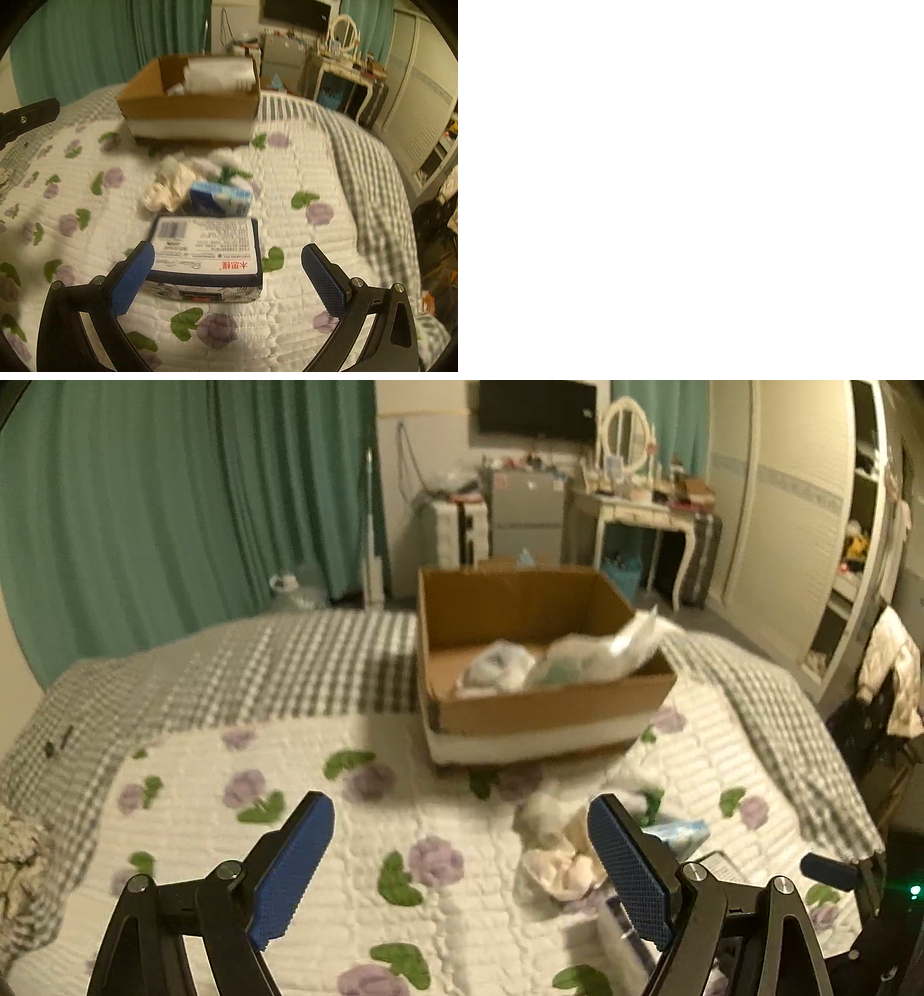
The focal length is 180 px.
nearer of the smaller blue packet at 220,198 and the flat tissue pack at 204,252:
The flat tissue pack
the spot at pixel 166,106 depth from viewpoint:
21.7cm
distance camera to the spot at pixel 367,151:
27.4cm
